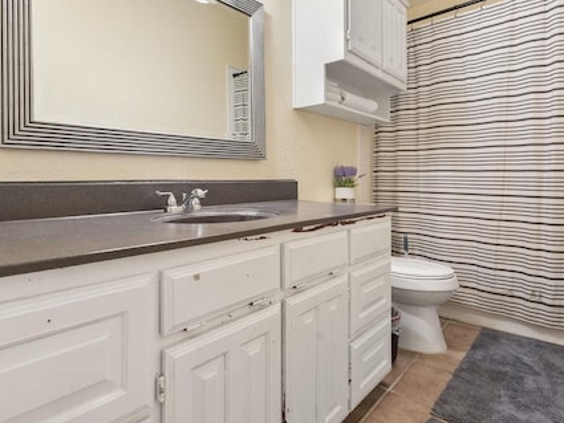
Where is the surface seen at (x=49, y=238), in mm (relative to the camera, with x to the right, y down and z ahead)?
(-495, 55, 727)

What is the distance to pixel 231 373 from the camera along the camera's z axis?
898 millimetres

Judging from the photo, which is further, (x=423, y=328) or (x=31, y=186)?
(x=423, y=328)

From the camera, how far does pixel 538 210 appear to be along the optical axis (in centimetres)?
222

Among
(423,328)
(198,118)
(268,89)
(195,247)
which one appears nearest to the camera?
(195,247)

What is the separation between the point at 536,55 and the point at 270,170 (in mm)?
1760

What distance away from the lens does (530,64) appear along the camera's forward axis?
2.19 metres

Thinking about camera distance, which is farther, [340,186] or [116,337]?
[340,186]

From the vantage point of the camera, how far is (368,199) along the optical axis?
9.13ft

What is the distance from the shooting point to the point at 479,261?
95.5 inches

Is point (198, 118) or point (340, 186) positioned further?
point (340, 186)

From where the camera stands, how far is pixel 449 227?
8.24 ft

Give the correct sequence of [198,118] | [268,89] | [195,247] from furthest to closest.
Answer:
[268,89]
[198,118]
[195,247]

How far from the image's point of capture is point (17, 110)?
0.95 metres

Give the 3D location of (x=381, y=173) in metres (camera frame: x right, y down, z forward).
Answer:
(0.75, -0.30, 2.78)

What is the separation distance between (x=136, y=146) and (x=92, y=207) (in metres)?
0.27

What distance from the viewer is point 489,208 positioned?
237cm

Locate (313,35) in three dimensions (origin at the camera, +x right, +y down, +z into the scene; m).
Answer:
(0.16, -0.92, 1.82)

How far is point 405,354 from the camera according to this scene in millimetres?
2080

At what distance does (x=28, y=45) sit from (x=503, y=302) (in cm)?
273

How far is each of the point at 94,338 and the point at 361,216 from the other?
1034 mm

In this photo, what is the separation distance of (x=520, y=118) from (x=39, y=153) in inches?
99.3

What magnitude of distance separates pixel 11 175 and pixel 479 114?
254 cm
